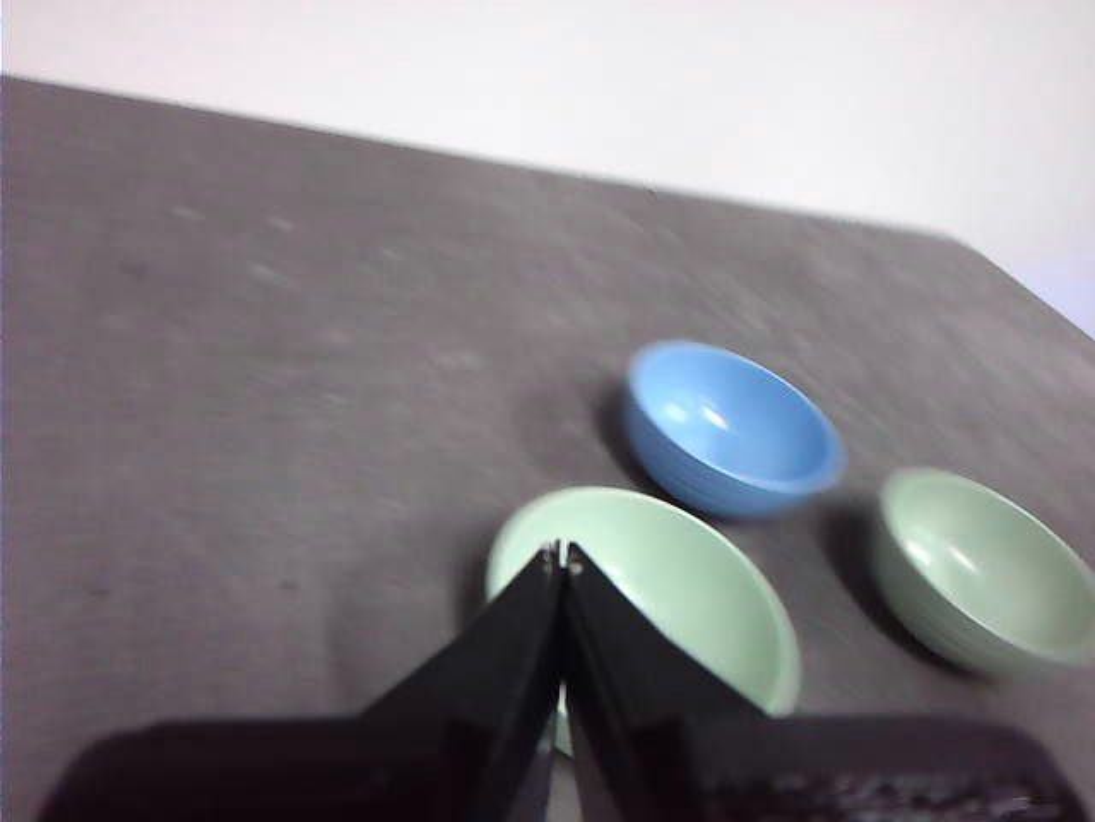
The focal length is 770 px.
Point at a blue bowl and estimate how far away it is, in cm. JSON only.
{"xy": [724, 432], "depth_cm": 53.1}
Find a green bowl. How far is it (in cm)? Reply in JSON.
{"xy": [986, 586], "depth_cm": 50.8}
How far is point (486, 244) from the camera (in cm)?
66.1
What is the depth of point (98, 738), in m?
0.274
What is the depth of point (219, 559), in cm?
34.5
